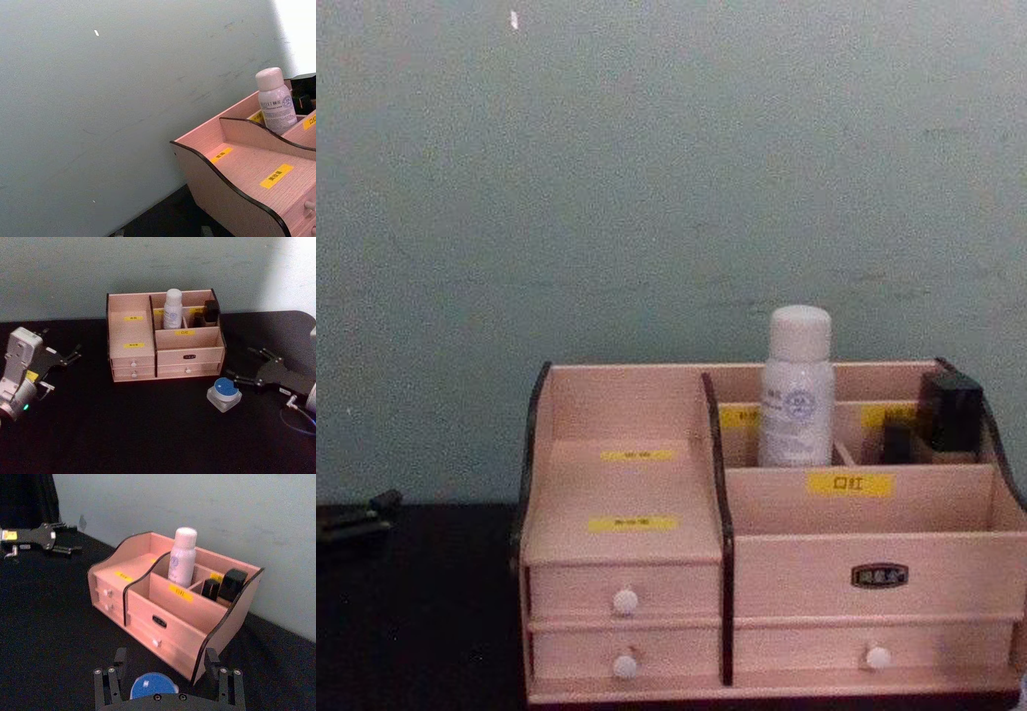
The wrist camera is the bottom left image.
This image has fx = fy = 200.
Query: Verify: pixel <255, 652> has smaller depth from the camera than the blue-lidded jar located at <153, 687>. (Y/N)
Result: N.
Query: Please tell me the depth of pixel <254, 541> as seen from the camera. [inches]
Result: Depth: 16.1 in.
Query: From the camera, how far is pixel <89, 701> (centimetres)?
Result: Somewhere near 26.5 cm.
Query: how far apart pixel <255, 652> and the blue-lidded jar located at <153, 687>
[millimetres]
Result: Somewhere around 219 mm.
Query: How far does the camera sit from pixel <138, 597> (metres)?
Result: 0.329 m, roughly.
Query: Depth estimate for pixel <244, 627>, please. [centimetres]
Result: Its depth is about 40.6 cm.
